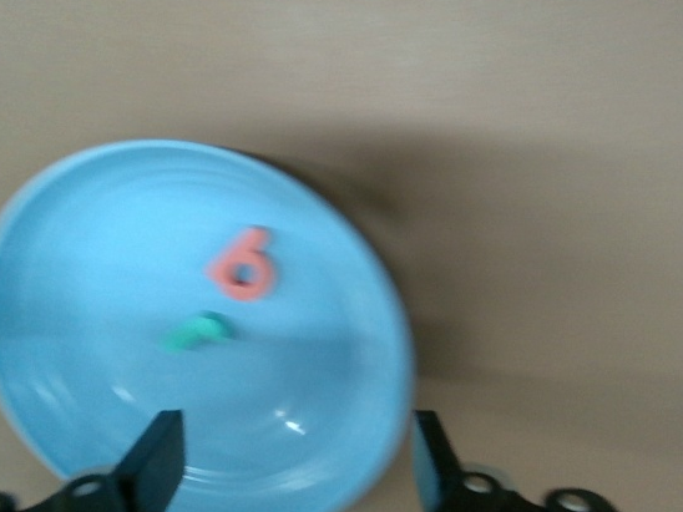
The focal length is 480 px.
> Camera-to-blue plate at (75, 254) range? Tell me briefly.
The depth is 218 mm.
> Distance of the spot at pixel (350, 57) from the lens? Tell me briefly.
Somewhere near 190 mm.
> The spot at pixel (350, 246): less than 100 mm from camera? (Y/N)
N
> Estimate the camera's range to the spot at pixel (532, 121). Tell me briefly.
That's 191 mm.
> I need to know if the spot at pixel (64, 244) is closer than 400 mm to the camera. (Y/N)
Y
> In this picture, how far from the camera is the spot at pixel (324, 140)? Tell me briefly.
That's 202 mm.
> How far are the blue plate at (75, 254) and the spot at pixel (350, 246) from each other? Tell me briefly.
The distance is about 127 mm.
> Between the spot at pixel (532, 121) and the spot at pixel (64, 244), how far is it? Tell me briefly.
Somewhere around 208 mm.
